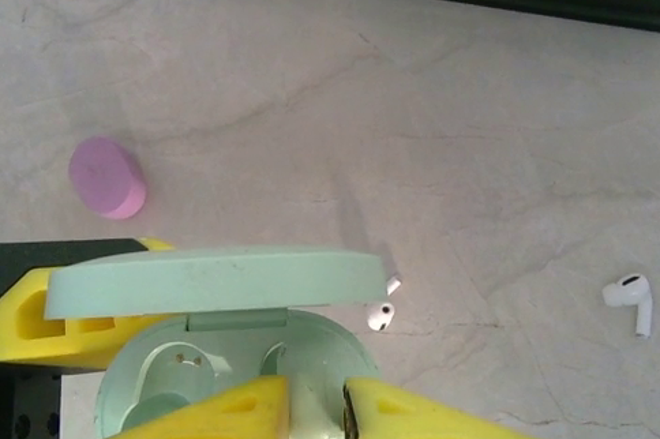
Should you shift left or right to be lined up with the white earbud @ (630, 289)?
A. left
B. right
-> B
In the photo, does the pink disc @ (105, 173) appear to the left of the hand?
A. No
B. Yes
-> B
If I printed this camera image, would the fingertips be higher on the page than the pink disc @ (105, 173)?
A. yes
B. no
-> B
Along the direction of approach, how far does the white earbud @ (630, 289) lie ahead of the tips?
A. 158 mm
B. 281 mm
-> A
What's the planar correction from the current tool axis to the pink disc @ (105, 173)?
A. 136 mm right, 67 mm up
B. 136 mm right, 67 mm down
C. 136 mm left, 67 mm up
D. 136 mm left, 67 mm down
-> D
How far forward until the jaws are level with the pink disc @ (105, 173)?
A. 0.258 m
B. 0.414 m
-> A
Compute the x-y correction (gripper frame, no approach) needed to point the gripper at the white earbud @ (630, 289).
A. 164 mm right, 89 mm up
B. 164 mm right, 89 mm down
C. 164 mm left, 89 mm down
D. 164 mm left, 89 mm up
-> B
